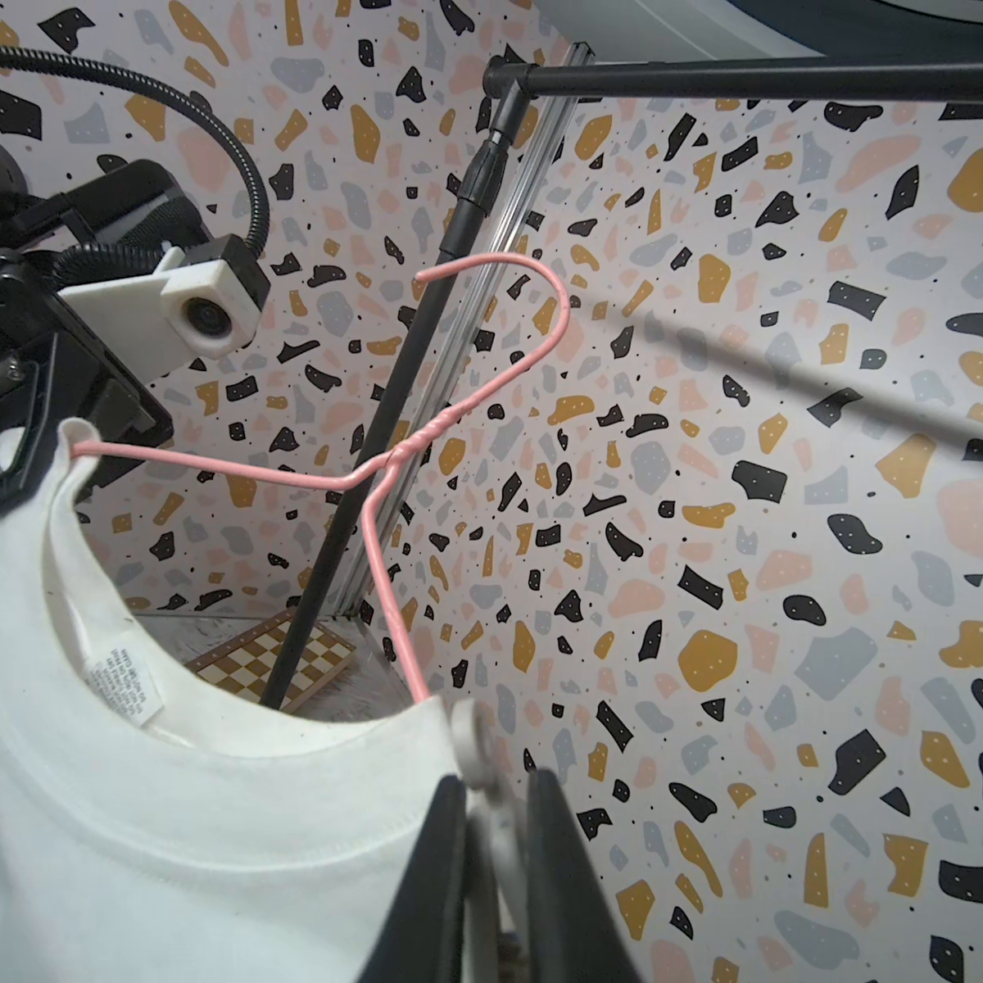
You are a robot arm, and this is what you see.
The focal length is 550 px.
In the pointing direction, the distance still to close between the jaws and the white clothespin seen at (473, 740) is 0.6 cm.
